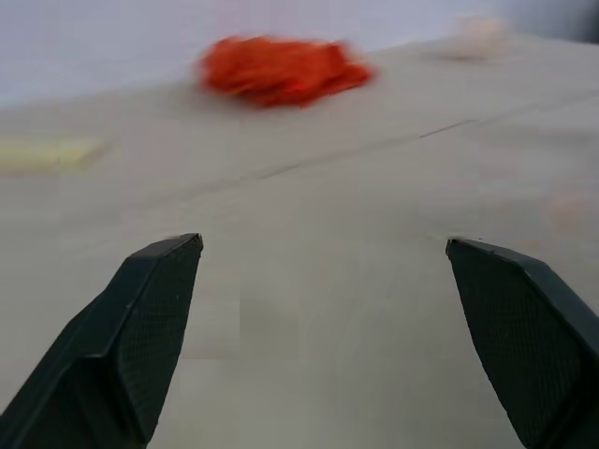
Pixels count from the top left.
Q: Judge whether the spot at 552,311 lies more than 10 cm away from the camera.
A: No
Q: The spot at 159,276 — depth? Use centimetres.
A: 7.2 cm
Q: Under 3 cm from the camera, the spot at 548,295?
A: No
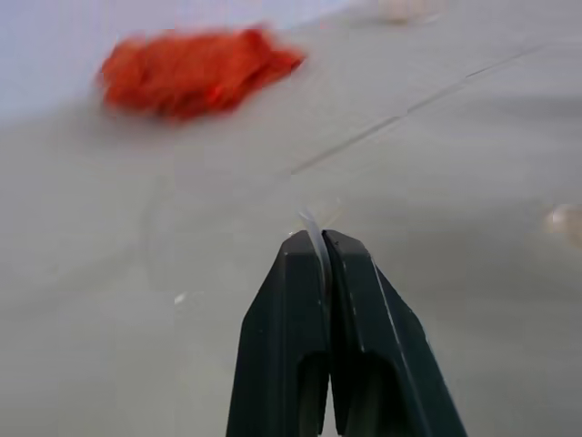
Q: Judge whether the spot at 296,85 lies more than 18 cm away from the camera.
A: Yes
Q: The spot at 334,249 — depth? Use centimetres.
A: 7.8 cm
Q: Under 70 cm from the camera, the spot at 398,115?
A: Yes
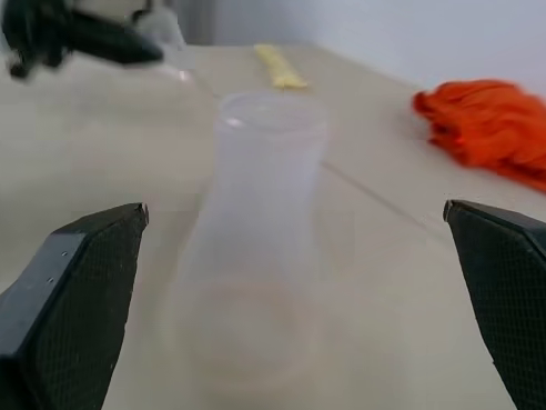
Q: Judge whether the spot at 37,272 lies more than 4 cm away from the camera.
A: Yes
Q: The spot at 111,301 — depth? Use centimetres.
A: 7.9 cm
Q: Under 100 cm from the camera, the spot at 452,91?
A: Yes
